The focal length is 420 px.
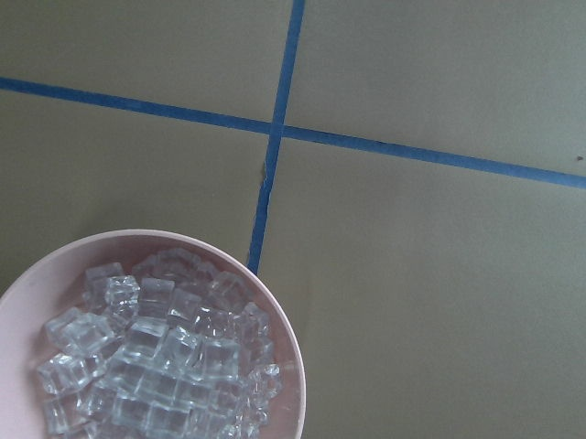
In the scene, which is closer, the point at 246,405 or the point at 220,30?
the point at 246,405

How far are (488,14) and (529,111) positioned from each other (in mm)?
92

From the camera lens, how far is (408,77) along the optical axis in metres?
0.36

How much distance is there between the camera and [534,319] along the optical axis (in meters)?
0.36

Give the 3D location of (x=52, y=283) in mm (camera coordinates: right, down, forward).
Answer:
(-159, 43, 279)

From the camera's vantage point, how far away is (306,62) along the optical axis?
361 mm

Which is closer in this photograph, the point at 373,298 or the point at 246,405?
the point at 246,405

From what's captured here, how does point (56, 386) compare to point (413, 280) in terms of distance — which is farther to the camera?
point (413, 280)

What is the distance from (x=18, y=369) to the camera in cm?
28.4

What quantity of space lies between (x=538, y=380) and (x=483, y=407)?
5.2cm

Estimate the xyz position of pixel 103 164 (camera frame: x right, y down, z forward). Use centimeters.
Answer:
(-15.9, -4.5, 35.3)

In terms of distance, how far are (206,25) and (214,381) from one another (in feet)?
0.94

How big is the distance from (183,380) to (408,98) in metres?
0.28

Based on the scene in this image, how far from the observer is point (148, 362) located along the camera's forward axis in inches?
11.42

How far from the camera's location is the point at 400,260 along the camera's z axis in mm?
358

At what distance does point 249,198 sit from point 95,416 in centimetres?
19.5

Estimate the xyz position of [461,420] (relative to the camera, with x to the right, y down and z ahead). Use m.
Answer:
(0.140, 0.170, 0.355)

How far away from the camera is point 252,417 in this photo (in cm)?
30.2

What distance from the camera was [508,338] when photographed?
0.36 meters

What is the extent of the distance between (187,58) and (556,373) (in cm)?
41.3

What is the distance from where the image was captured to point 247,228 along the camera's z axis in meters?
0.35
